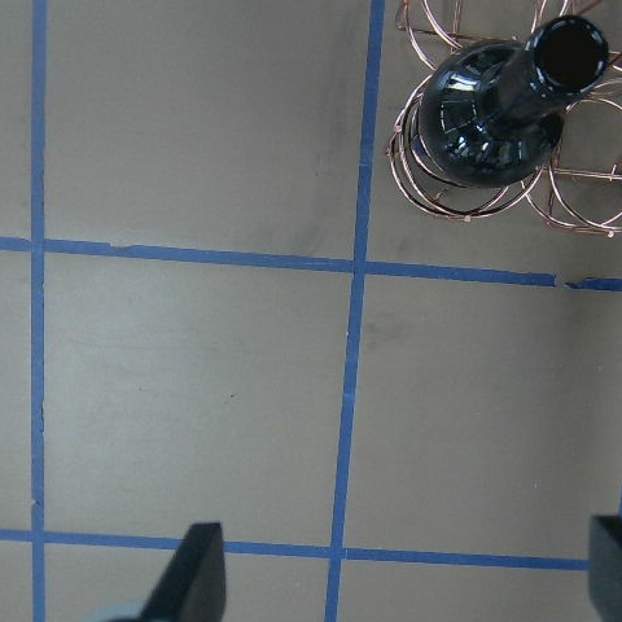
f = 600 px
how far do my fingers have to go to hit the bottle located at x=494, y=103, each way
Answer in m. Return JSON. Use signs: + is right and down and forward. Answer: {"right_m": 0.046, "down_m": -0.138, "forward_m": 0.108}
